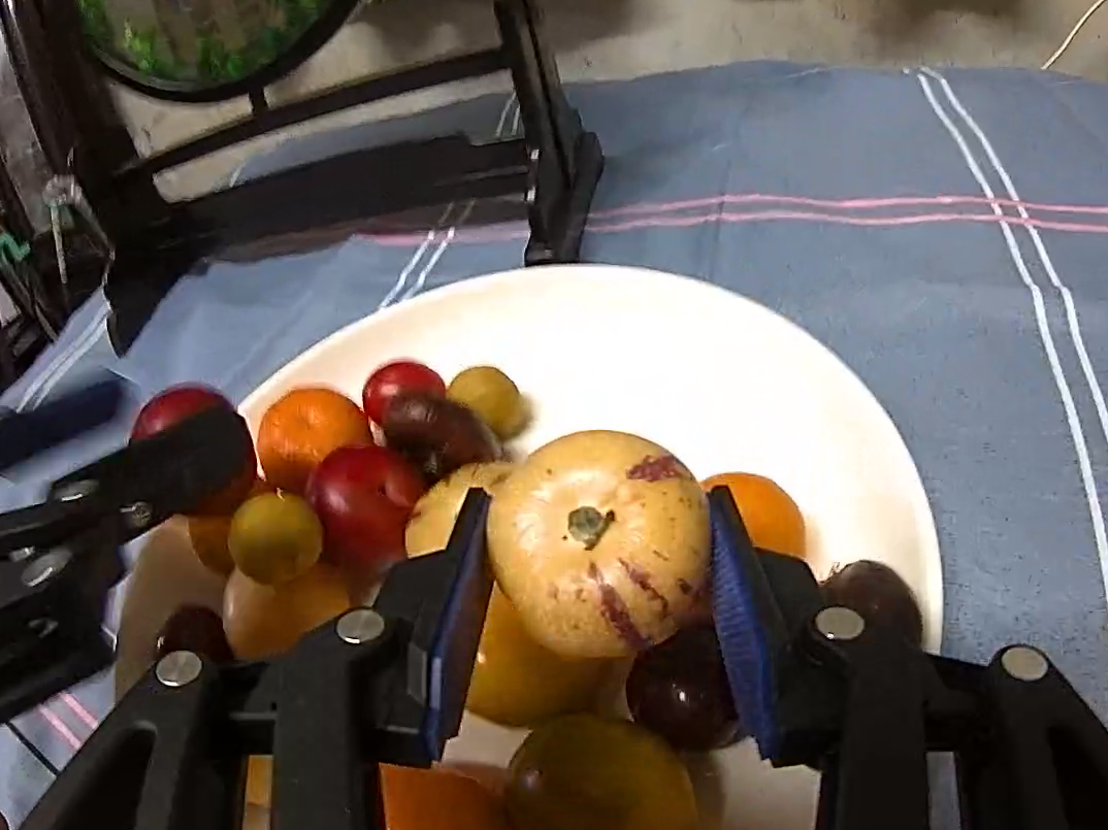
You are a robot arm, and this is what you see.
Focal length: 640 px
Operator: Camera stays still; the small red tomato at (361, 492) moves. Right or left to be horizontally centred?
Robot: Right
Operator: Picture-wise, is the pale round fruit at (596, 534) up or down from the white plate at (682, 362)?
Robot: Down
Operator: which direction does the small red tomato at (361, 492) need to be dragged to reach the pale round fruit at (596, 534), right or left?
Robot: Right
Operator: From the viewpoint of the camera, is the small red tomato at (361, 492) to the right or left of the white plate at (682, 362)?
Robot: Left
Operator: Moving the pale round fruit at (596, 534) horizontally to reach the large orange at (310, 422): right or left?
Robot: Left
Operator: Is the white plate at (682, 362) farther from or closer to the camera than the pale round fruit at (596, 534)? State which.
Robot: Farther
